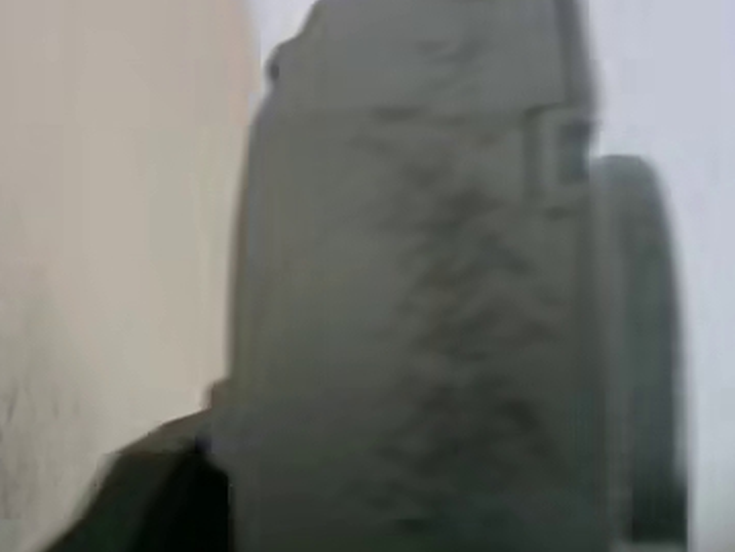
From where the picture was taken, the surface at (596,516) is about 61 mm away.
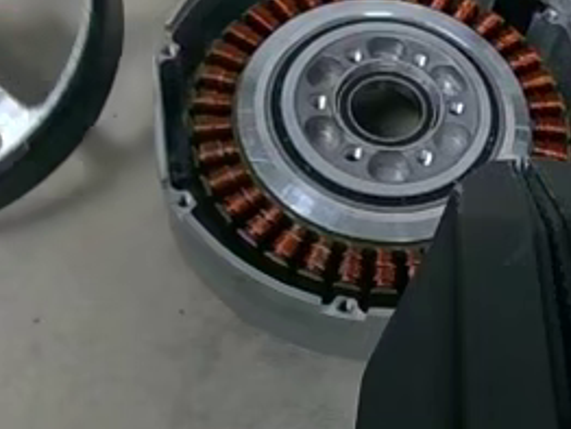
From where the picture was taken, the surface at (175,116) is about 173 mm away.
